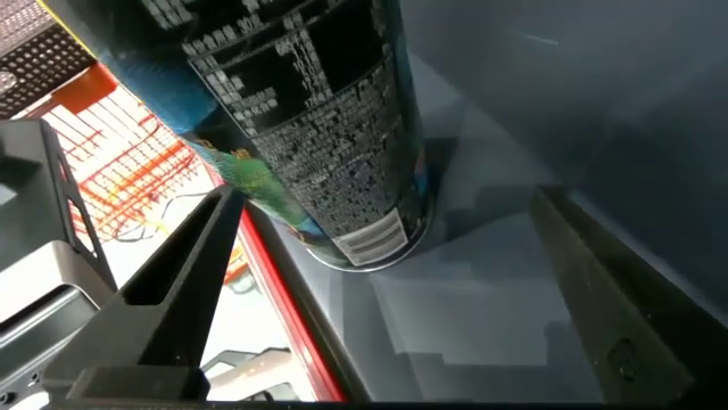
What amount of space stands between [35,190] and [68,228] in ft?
0.207

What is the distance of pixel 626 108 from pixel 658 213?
54mm

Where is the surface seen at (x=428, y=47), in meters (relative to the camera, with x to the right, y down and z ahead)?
(0.039, -0.092, 0.219)

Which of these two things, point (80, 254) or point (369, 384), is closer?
point (369, 384)

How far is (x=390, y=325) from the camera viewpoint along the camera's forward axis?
160 mm

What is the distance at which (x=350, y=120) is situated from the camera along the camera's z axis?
0.289 feet

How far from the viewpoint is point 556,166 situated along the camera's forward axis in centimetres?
17.2

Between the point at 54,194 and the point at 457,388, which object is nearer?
the point at 457,388

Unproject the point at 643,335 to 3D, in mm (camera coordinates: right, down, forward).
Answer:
(54, 25, 71)

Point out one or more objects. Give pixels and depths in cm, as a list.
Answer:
- chip can (329,137): 8.9 cm

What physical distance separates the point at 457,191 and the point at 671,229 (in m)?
0.086

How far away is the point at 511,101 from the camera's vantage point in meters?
0.191

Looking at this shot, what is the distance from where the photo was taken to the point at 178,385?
62 millimetres

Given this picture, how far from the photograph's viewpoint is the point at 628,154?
0.546ft

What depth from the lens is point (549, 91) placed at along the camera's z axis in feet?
0.619

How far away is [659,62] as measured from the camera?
0.587 ft

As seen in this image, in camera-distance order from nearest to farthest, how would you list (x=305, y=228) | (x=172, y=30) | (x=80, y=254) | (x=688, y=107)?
(x=172, y=30), (x=305, y=228), (x=688, y=107), (x=80, y=254)
